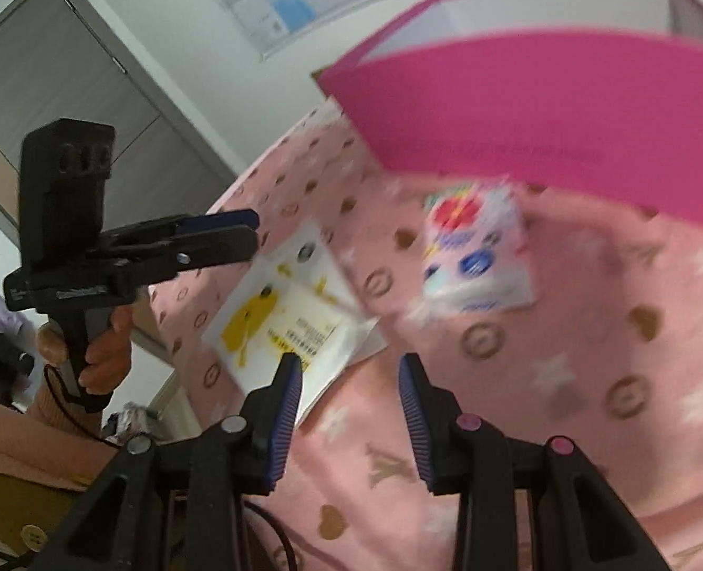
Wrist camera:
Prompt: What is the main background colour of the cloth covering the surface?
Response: Light pink.

Prompt: what's the real distance the pink box located at (562, 125) to the spot at (479, 69)
Response: 5.2 cm

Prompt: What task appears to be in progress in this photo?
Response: Handheld grippers appear to be in use to handle small packets on a cloth-covered surface.

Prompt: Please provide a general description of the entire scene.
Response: A surface covered with a patterned cloth holds a few small, flat packets and an open-topped container. The black jaws of a gripper are visible at the bottom edge, while a hand on the left holds another black gripping device. A pale wall and grey door-like panels appear in the background.

Prompt: Estimate depth: the pink box located at (562, 125).
Response: 12.8 cm

Prompt: Estimate how far the spot at (348, 278) lies from the spot at (281, 216) in the physical scene.
Response: 14.2 cm

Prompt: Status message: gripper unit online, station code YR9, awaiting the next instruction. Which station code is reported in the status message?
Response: The reported station code is YR9.

